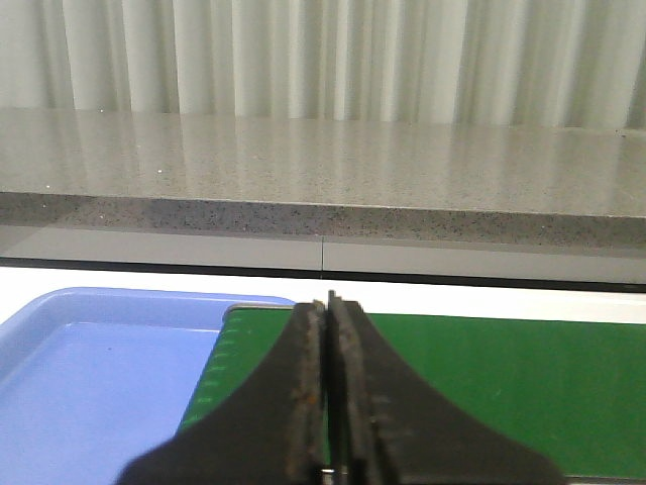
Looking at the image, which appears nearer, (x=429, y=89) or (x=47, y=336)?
(x=47, y=336)

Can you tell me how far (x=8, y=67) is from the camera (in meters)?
1.111

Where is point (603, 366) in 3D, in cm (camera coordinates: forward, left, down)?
(33.5, -18.7, 9.8)

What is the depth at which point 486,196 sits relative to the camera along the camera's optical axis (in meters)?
0.602

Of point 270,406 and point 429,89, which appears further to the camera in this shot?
point 429,89

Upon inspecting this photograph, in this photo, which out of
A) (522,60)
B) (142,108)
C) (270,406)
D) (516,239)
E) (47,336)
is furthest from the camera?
(142,108)

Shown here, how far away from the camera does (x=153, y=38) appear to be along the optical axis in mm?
1073

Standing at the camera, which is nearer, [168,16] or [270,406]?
[270,406]

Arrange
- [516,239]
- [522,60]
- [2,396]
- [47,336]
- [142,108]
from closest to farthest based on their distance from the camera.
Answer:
[2,396], [47,336], [516,239], [522,60], [142,108]

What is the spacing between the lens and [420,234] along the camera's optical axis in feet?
1.876

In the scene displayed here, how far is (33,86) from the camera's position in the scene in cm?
113.0

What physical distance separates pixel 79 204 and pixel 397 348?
1.381 feet

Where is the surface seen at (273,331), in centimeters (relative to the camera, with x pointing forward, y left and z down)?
(36.2, 3.7, 8.2)

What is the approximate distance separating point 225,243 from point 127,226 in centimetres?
11.6

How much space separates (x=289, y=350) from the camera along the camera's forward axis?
0.093 m

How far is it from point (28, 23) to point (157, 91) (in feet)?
0.972

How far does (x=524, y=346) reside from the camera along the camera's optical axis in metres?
0.355

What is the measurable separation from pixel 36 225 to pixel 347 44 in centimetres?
68.5

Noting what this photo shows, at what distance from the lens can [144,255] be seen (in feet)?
1.991

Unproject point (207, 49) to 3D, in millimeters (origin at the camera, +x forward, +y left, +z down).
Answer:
(1074, 251, -369)

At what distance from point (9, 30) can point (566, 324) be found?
3.974ft

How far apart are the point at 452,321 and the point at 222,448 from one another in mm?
345

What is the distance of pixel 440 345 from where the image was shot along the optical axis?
1.163 ft
